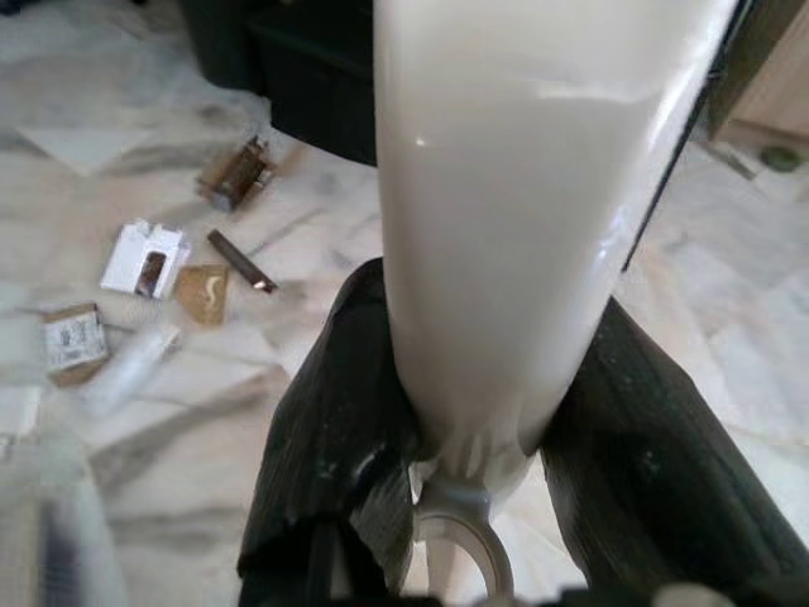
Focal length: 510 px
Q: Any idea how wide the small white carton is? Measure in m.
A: 0.13
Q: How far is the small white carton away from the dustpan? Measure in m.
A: 1.00
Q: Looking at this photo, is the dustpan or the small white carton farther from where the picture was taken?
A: small white carton
